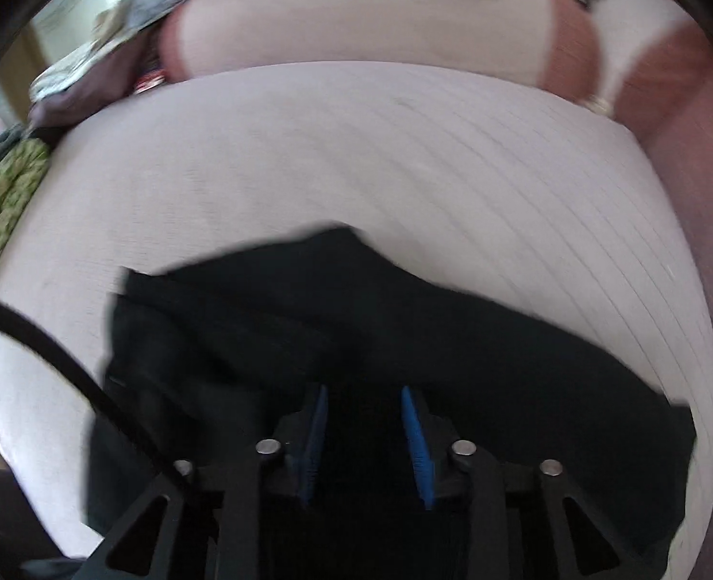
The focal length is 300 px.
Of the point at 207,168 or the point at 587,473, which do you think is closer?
the point at 587,473

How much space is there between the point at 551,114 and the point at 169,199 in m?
0.399

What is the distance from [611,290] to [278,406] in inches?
8.61

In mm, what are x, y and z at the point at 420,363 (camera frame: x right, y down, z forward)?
(28, 32, 124)

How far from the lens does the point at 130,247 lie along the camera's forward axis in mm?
195

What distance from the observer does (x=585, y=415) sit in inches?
4.00

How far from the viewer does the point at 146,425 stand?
0.112 metres

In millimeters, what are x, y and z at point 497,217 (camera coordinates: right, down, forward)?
(92, -49, 176)

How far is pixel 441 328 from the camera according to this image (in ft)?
0.424

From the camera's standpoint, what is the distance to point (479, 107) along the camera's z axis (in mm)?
236

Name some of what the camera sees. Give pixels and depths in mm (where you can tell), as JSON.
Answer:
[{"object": "cushion", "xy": [367, 149], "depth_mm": 210}, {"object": "green patterned cloth", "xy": [7, 198]}, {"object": "black pants", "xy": [415, 328], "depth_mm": 130}]

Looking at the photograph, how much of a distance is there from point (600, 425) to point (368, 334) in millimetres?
128

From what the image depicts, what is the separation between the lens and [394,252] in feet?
0.558

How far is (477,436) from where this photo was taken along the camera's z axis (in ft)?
0.355

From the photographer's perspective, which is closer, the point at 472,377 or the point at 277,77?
the point at 472,377

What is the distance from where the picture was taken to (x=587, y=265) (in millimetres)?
158

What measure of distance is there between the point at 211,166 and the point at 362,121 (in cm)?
13.6

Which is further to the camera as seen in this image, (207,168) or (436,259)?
(207,168)
